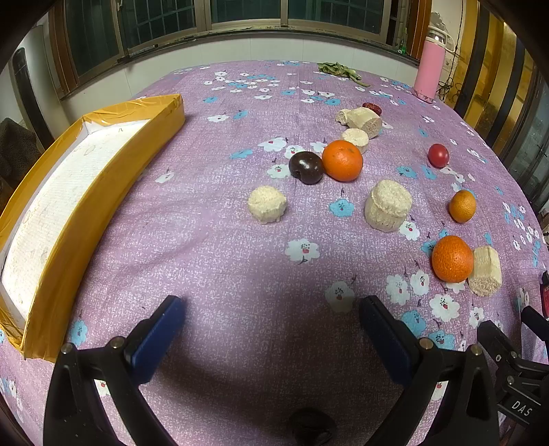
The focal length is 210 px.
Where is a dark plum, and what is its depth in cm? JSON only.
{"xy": [306, 167], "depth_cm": 15.0}
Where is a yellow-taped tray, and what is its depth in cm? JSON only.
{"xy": [102, 191], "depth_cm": 12.4}
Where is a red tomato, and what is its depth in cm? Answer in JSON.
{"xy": [437, 155], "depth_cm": 17.5}
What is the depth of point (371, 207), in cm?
13.0
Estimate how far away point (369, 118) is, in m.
0.177
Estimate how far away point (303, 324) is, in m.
0.103
